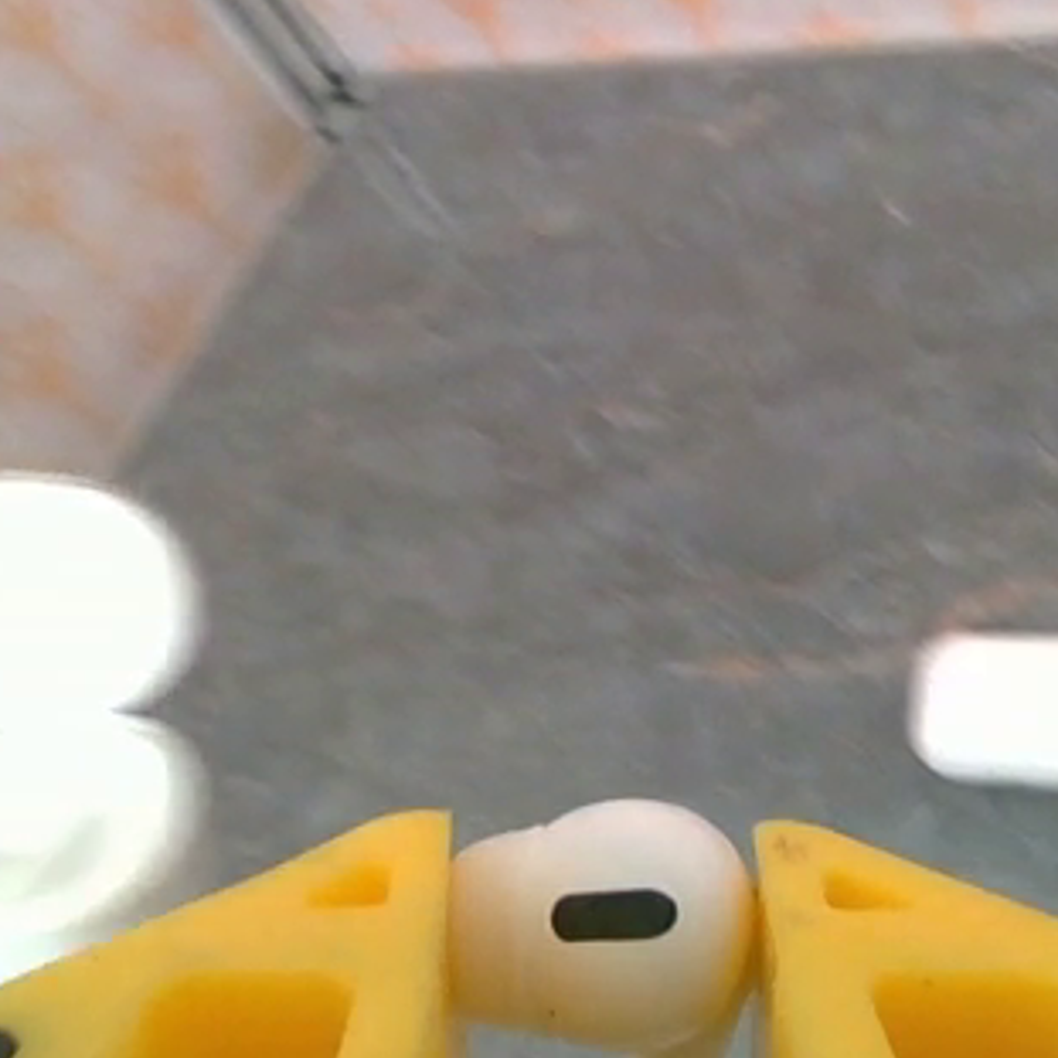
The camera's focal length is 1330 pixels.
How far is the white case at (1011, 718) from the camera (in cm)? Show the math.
Actual span ≈ 4.4 cm
Endpoints: (1008, 782), (1017, 633)
Apparent span = √((1017 − 1008)² + (782 − 633)²) = 149 px
Distance from the camera = focal length × actual span / apparent span = 1330 × 4.4 / 149 = 39.3 cm
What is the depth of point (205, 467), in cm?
65.7
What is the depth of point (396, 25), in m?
0.807
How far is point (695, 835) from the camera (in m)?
0.085
